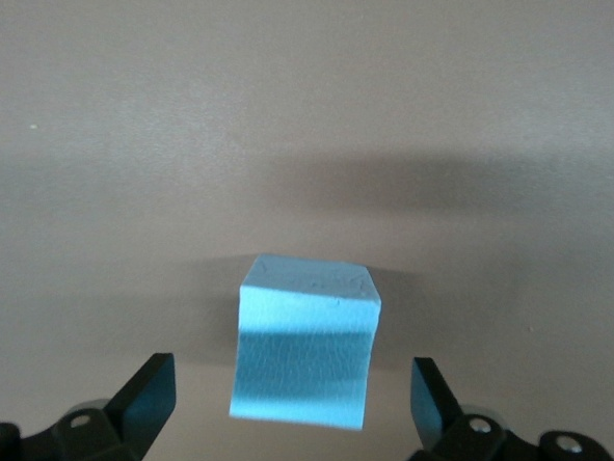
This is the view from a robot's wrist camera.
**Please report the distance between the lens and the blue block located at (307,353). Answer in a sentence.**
Measured from the camera, the blue block located at (307,353) is 164 millimeters away.

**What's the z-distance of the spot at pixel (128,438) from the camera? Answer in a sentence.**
The spot at pixel (128,438) is at a depth of 115 millimeters.

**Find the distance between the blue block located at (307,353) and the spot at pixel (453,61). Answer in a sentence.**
The real-world distance between the blue block located at (307,353) and the spot at pixel (453,61) is approximately 160 millimeters.

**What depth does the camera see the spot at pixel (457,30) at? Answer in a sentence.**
Looking through the camera, the spot at pixel (457,30) is about 199 millimeters away.

